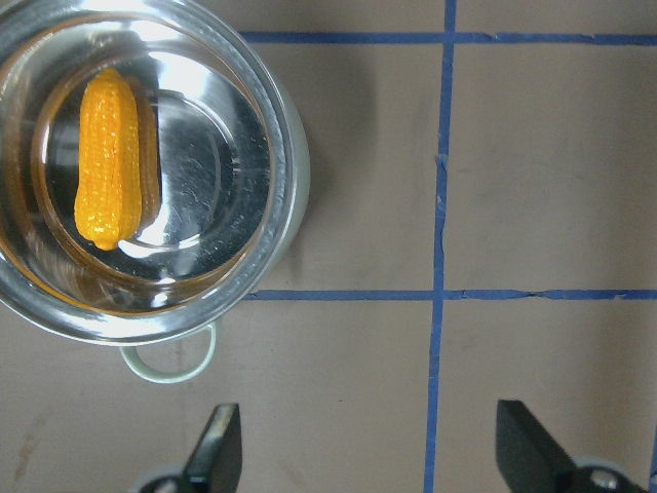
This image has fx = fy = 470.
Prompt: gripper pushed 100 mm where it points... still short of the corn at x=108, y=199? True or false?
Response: true

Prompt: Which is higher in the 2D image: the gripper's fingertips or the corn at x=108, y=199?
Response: the corn at x=108, y=199

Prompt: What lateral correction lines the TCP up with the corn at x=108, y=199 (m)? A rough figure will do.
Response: left by 0.18 m

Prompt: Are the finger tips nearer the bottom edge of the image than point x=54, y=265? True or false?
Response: true

